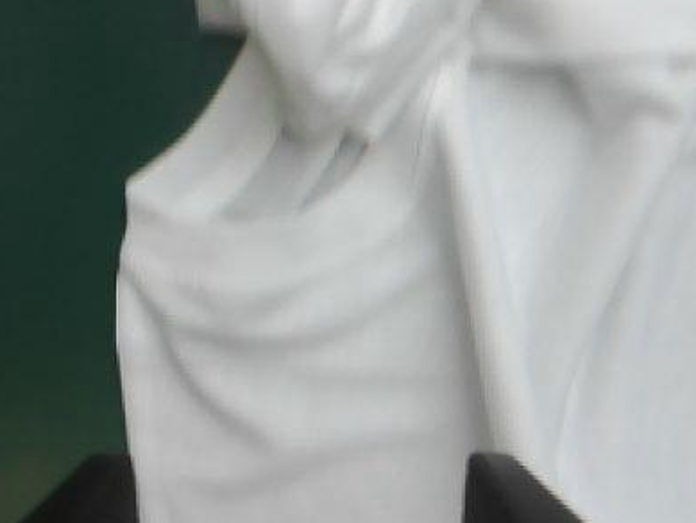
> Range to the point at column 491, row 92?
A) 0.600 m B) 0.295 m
B)
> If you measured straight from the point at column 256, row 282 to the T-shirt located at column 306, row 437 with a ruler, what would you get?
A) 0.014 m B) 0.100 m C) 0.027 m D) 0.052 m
D)
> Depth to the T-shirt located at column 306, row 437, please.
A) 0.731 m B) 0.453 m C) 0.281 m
C)
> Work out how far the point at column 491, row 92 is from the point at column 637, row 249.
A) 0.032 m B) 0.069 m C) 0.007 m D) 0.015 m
B)
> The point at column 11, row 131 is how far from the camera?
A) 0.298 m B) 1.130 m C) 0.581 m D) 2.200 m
A)
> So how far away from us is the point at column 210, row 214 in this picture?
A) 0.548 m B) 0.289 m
B)
